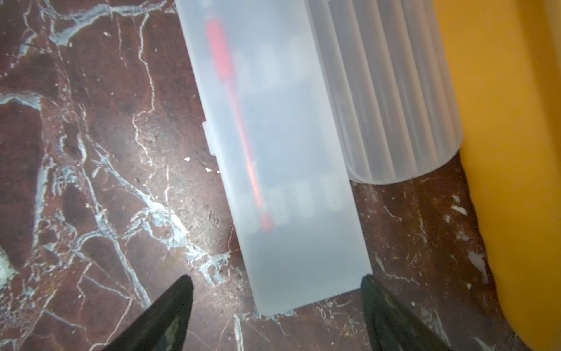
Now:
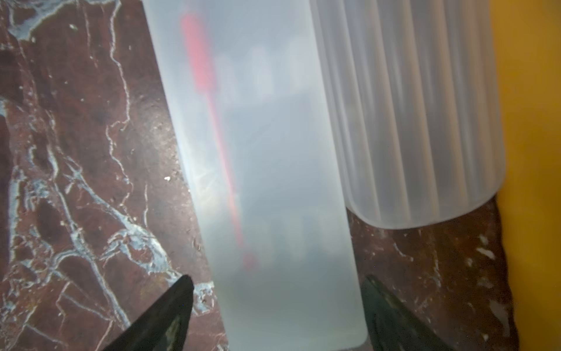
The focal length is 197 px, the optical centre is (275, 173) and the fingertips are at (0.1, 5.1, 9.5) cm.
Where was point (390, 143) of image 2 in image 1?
[374, 119]
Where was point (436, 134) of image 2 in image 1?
[409, 110]
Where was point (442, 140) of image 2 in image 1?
[413, 114]
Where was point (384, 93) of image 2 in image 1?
[366, 80]
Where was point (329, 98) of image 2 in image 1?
[324, 86]
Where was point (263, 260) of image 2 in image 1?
[279, 220]
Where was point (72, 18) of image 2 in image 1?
[106, 27]
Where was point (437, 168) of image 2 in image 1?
[412, 135]
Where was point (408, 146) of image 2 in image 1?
[388, 121]
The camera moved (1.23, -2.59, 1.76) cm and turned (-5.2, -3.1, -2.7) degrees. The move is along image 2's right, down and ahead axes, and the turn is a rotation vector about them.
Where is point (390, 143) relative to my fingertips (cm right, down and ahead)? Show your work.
In image 1: (374, 119)
Lens distortion: small
Corrected for the turn = (374, 119) rotated by (5.2, 3.1, 2.7) degrees = (394, 103)
Shift in y = 103 − 143 = -40 px
Pixels from centre = 103 − 173 = -70 px
Depth = (focal length × move down − pixels from centre × move ahead) / shift = (197 × (-2.59) − (-70) × 1.76) / (-40) = (-510.23 − (-123.2)) / (-40) = -387.03 / (-40) = 9.7 cm
Right of the camera ≈ 5.6 cm
Down from the camera ≈ -1.3 cm
Offset = (right, down, depth) − fingertips = (5.6, -1.3, 9.7) − (0.1, 5.1, 9.5) = (5.5, -6.4, 0.2) cm
If I closed now, would that point be between the fingertips? no
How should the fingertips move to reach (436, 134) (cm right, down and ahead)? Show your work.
In image 1: (409, 110)
Lens distortion: small
Corrected for the turn = (409, 110) rotated by (5.2, 3.1, 2.7) degrees = (434, 94)
Shift in y = 94 − 134 = -40 px
Pixels from centre = 94 − 173 = -79 px
Depth = (focal length × move down − pixels from centre × move ahead) / shift = (197 × (-2.59) − (-79) × 1.76) / (-40) = (-510.23 − (-139.04)) / (-40) = -371.19 / (-40) = 9.3 cm
Right of the camera = (x − centre x) × depth / focal length = (436 − 275) × 9.3 / 197 = 7.6 cm
Down from the camera = (y − centre y) × depth / focal length = (134 − 173) × 9.3 / 197 = -1.8 cm
Offset = (right, down, depth) − fingertips = (7.6, -1.8, 9.3) − (0.1, 5.1, 9.5) = (7.5, -6.9, -0.2) cm
If I closed now, would that point be between the fingertips? no
